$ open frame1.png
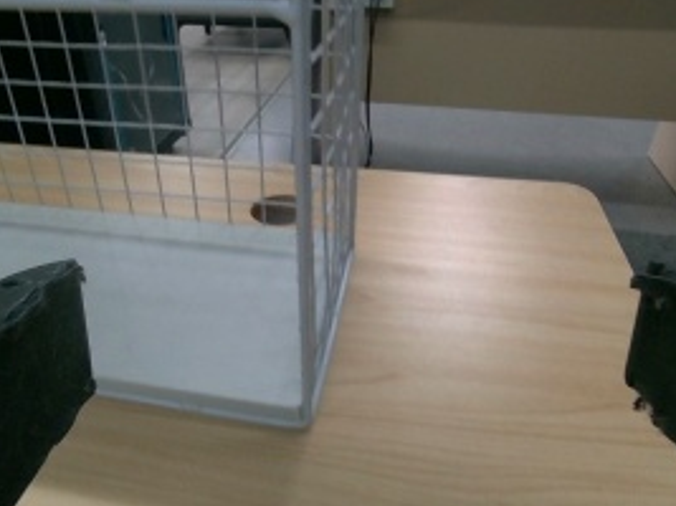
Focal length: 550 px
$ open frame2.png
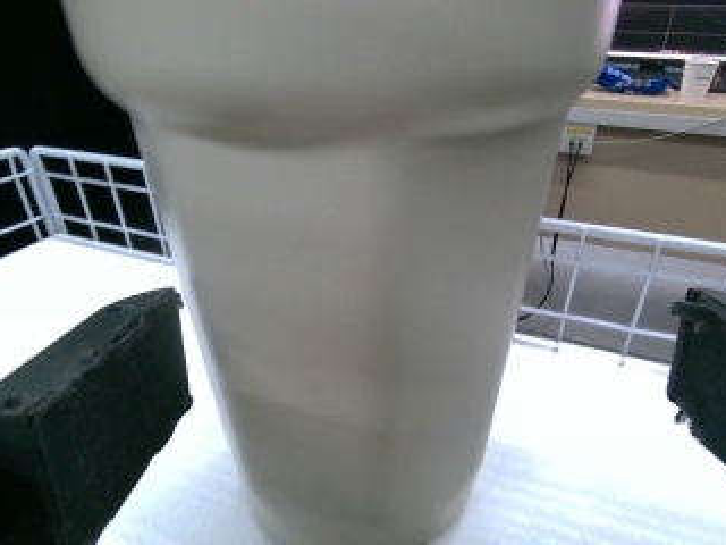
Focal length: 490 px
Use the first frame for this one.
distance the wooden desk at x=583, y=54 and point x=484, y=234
~130.1 centimeters
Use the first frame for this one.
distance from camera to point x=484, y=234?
~40.6 centimeters
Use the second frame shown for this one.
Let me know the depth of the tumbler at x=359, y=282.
~7.5 centimeters
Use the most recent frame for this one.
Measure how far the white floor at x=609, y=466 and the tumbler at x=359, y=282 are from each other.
~11.6 centimeters
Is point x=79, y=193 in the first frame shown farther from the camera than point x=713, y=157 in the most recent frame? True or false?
false
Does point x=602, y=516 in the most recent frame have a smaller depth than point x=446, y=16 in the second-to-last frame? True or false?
true
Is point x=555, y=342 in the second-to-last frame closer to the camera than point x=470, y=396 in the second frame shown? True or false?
false
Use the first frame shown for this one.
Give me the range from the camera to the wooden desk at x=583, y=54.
~147.2 centimeters
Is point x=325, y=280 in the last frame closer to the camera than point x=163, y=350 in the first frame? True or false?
true
